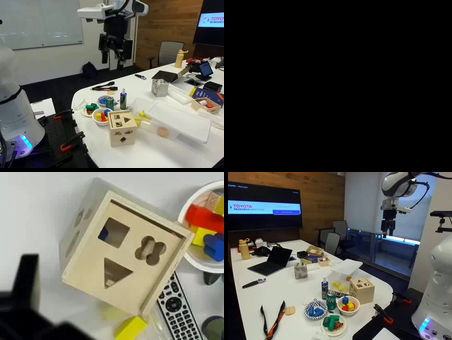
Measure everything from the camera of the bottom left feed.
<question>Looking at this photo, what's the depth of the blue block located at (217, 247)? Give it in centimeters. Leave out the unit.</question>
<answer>65.6</answer>
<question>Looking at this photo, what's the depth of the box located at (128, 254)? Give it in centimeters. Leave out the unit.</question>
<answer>54.9</answer>
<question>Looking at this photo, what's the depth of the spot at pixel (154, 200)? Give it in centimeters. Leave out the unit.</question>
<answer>66.6</answer>
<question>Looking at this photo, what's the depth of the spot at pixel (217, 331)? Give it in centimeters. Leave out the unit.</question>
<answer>71.8</answer>
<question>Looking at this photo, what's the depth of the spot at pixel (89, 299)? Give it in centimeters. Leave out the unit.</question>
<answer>70.5</answer>
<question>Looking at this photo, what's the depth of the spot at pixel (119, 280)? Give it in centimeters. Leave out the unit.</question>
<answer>55.9</answer>
